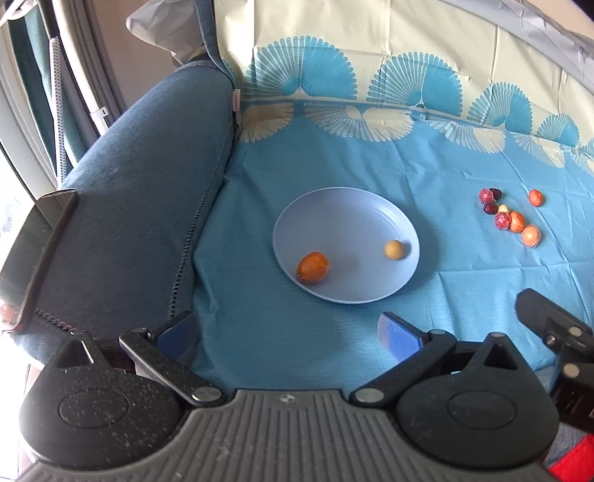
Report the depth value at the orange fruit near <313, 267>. About 33.2 cm
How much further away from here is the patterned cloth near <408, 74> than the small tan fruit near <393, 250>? About 19.7 cm
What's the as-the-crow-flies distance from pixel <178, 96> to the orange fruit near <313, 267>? About 38.5 cm
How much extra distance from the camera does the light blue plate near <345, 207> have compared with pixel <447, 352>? About 34.3 cm
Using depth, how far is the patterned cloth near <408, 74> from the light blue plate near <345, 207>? About 43.3 cm
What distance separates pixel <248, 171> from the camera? About 49.6 cm
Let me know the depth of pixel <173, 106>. About 39.5 cm
